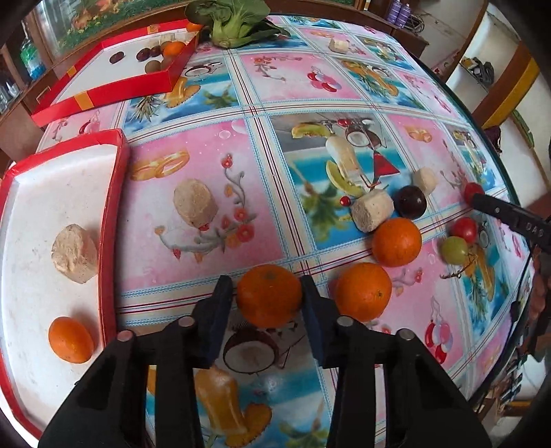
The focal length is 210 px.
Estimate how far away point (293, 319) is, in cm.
12.2
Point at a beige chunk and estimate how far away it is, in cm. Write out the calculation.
Position in the image: (196, 206)
Edge pixels: (177, 211), (211, 193)
Size in the image = √((211 − 177)² + (211 − 193)²) = 38 px
Physical size ≈ 2.3 cm
Depth = focal length × physical size ÷ size in the image = 210 × 2.3 ÷ 38 = 12.7 cm
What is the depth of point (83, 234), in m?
0.101
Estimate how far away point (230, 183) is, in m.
0.151
